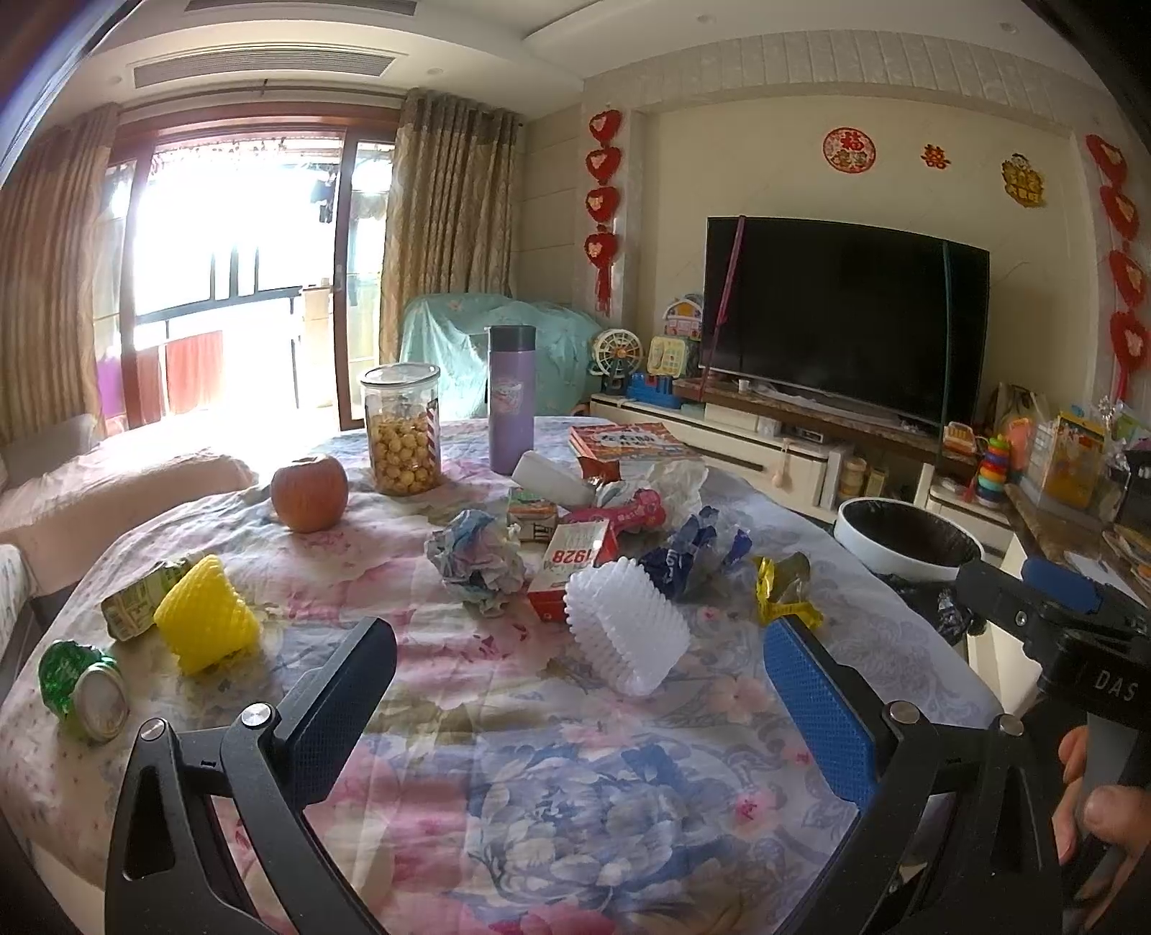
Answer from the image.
Query: Looking from the camera, where would a wedge on the apple at x=309, y=492 stop it from drifting sideways into the white foam sleeve at x=625, y=623, left or right?
Result: Right.
Query: To reach the apple at x=309, y=492 starting at the white foam sleeve at x=625, y=623, which would be the wrong way to move in the image, left or right?
Result: Right.
Query: In a re-render with exponential distance fog, which would show weaker contrast, the apple at x=309, y=492 or the white foam sleeve at x=625, y=623?
Result: The apple.
